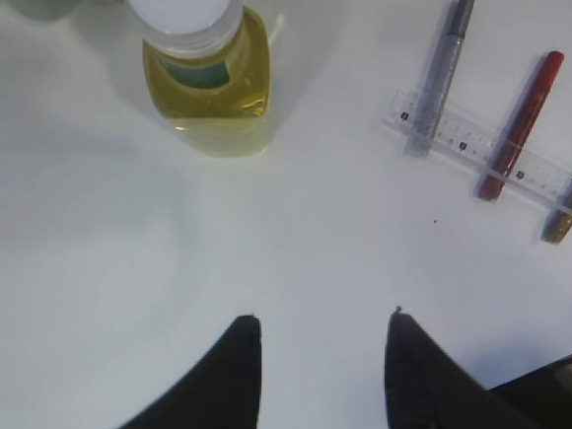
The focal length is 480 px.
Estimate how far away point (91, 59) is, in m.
0.357
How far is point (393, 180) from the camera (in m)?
0.379
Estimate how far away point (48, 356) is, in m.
0.355
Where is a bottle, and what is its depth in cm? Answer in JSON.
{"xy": [204, 48], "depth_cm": 17.4}
